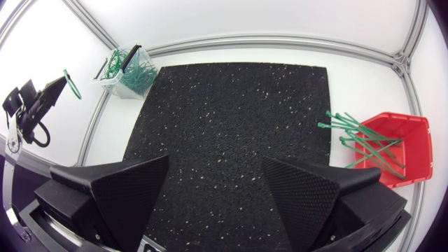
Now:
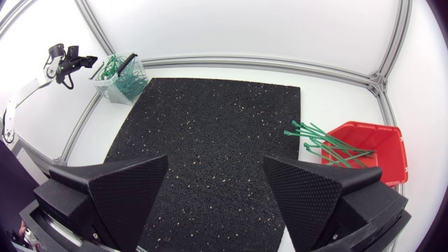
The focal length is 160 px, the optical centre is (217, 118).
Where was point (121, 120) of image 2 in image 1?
[134, 117]
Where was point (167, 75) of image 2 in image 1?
[178, 63]
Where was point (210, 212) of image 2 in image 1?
[240, 213]
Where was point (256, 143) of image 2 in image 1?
[286, 135]
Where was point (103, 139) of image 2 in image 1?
[118, 140]
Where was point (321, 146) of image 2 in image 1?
[355, 139]
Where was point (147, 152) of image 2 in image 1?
[166, 151]
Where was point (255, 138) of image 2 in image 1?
[284, 128]
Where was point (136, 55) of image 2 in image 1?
[139, 46]
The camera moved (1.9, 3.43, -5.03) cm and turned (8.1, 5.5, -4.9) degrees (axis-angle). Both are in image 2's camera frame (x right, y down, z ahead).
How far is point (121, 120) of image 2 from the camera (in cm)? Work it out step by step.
Match in image 1: (134, 117)
Lens distortion: too large to triangulate
Depth ≈ 57.2 cm
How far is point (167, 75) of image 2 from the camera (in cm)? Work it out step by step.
Match in image 1: (178, 63)
Lens distortion: small
With the camera's turn undone = (178, 63) rotated by (-8.1, -5.5, 4.9) degrees = (167, 82)
Disparity in y = 82 − 75 = 7 px, too small to triangulate
Depth ≈ 66.2 cm
